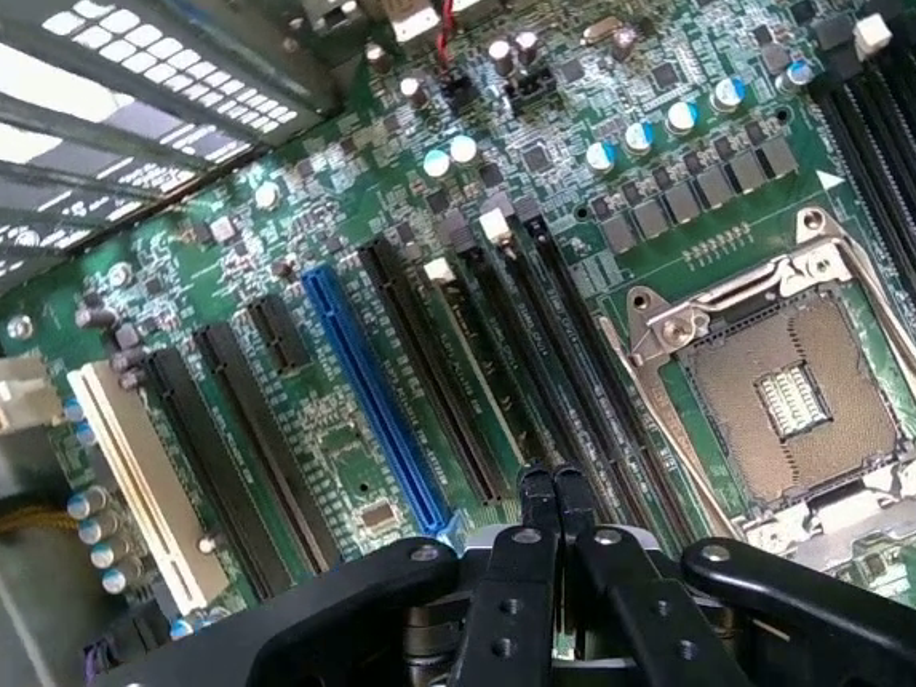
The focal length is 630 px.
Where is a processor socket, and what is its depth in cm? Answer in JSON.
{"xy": [795, 398], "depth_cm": 19.1}
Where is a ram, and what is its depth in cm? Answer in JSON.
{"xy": [491, 385], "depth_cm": 19.8}
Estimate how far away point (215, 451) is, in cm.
20.6
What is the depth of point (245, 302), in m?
0.208
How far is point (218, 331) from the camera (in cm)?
20.1
